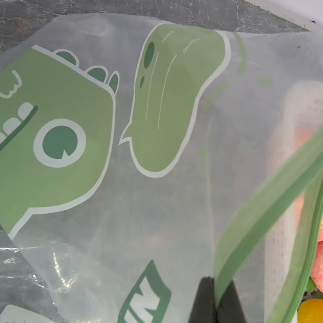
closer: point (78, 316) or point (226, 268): Point (226, 268)
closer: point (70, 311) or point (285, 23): Point (70, 311)
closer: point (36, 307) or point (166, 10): Point (36, 307)
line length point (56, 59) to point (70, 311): 27cm
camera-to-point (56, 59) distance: 31cm
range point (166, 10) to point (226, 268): 35cm
